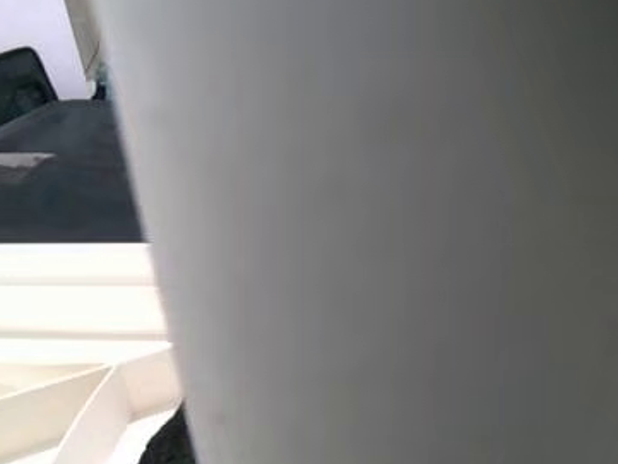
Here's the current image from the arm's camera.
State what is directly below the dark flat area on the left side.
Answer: A bright white structure with ridges is directly below the dark flat area.
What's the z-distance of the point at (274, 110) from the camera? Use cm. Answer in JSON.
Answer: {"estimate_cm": 5}
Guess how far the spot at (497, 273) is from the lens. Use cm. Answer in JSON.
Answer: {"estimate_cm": 5}
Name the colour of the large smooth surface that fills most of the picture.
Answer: Grey
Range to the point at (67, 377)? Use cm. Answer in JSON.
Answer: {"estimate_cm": 35}
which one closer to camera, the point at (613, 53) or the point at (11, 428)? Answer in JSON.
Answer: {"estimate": "point at (613, 53)"}
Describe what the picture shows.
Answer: A blurry, smooth grey surface blocks most of the view, with a dark area and a bright white ribbed structure visible along the left side.
